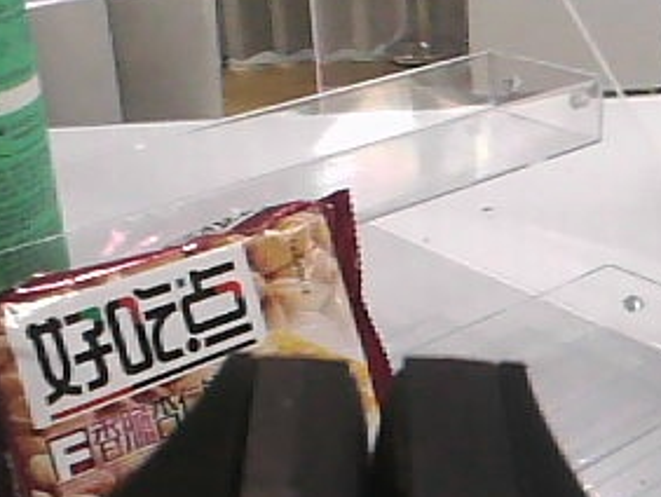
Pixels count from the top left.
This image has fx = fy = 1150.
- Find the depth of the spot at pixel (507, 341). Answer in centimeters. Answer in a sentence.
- The camera sees the spot at pixel (507, 341) at a depth of 55.9 centimeters.
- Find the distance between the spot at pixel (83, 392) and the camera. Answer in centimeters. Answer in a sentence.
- Relative to the camera, the spot at pixel (83, 392) sits at a depth of 34.6 centimeters.
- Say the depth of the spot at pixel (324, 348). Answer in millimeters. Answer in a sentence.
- Relative to the camera, the spot at pixel (324, 348) sits at a depth of 390 millimeters.
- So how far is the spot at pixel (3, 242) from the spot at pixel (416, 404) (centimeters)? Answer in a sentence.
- The distance from the spot at pixel (3, 242) to the spot at pixel (416, 404) is 29.0 centimeters.
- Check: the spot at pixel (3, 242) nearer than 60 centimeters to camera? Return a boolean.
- True
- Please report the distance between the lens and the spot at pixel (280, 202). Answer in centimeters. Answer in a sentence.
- From the viewpoint of this photo, the spot at pixel (280, 202) is 41.3 centimeters away.
